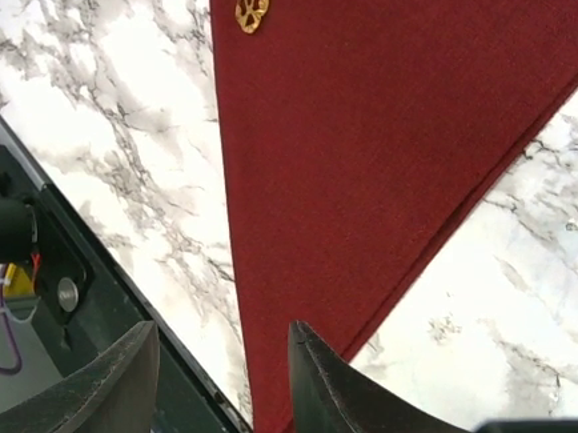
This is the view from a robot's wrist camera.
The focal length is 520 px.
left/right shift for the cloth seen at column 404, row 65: right: 9 cm
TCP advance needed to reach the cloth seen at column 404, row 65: 16 cm
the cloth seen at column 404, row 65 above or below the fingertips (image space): above
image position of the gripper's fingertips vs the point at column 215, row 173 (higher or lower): lower
